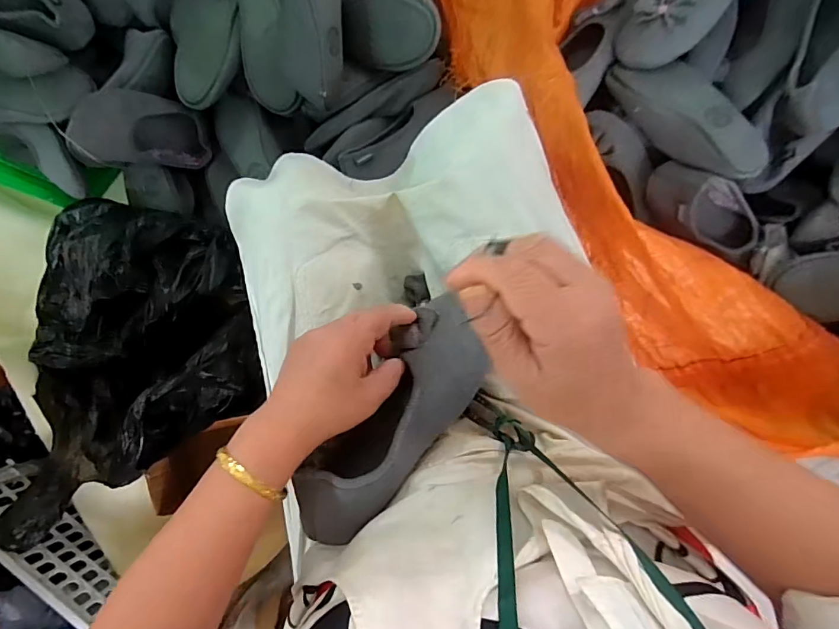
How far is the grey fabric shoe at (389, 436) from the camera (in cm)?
38.4
